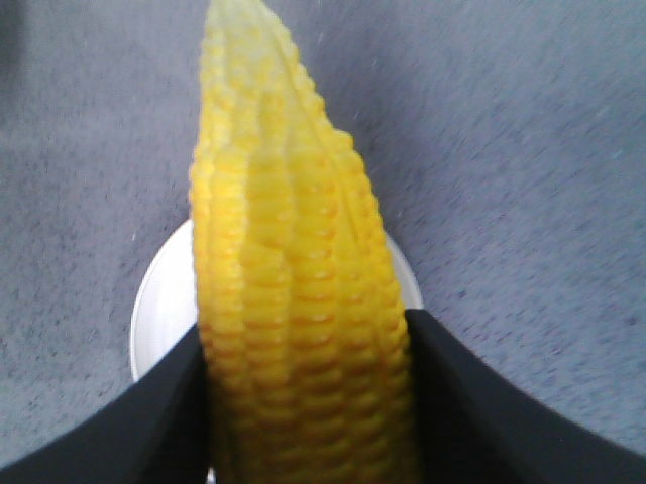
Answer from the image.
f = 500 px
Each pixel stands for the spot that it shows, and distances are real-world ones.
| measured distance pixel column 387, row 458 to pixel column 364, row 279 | 3 cm |
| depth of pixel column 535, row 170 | 34 cm |
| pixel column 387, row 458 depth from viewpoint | 9 cm |
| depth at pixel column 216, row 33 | 11 cm |
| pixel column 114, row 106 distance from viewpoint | 42 cm |
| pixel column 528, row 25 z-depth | 36 cm |
